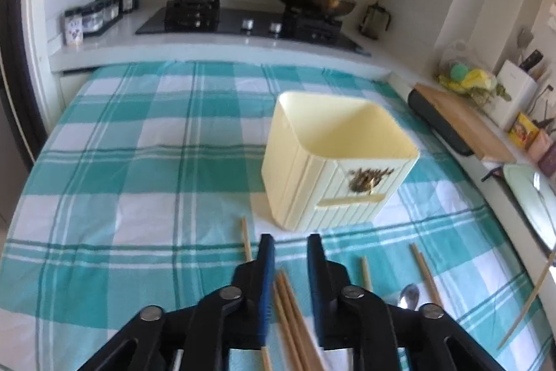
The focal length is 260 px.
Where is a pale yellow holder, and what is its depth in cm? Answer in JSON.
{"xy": [354, 178], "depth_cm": 26.6}
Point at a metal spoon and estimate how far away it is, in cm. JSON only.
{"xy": [408, 298], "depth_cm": 26.2}
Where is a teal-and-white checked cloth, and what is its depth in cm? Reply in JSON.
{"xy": [143, 182], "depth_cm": 31.4}
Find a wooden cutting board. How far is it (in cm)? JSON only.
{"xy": [462, 117], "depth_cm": 57.7}
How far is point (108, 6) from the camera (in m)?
0.565
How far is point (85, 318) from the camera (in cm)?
17.5
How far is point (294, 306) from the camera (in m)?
0.250
